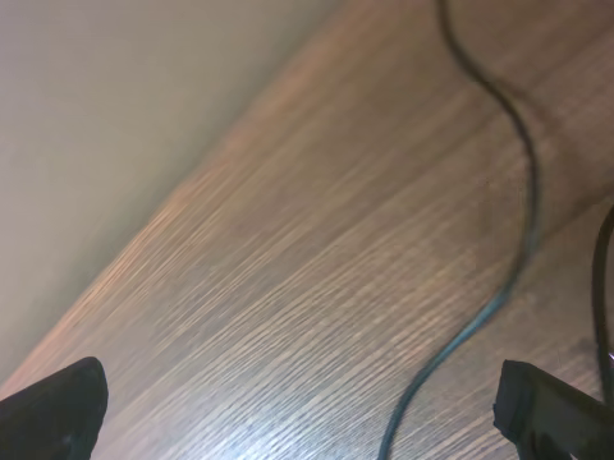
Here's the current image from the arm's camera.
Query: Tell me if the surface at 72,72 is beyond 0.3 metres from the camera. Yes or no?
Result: No
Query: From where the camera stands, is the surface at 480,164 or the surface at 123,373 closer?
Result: surface at 480,164
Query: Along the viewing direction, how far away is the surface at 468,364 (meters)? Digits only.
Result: 0.169
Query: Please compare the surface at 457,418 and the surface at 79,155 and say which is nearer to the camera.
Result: surface at 457,418
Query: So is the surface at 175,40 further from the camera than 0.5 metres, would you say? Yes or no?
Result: No
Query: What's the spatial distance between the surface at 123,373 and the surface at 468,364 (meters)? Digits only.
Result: 0.218
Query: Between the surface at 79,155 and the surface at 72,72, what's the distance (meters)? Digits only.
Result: 0.054
